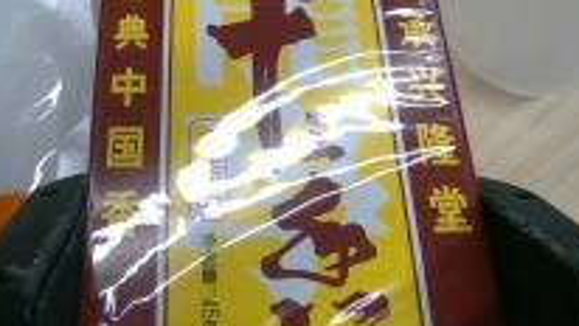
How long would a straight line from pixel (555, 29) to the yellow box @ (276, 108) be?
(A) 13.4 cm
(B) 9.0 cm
(B) 9.0 cm
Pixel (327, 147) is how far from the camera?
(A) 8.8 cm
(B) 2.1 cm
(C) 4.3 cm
(A) 8.8 cm
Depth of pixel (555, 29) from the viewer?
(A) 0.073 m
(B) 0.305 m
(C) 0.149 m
(C) 0.149 m
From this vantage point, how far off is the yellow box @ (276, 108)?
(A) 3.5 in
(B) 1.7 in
(A) 3.5 in
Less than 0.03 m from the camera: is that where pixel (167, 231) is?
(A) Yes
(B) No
(B) No
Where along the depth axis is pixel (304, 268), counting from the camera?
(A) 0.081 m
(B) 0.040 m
(A) 0.081 m
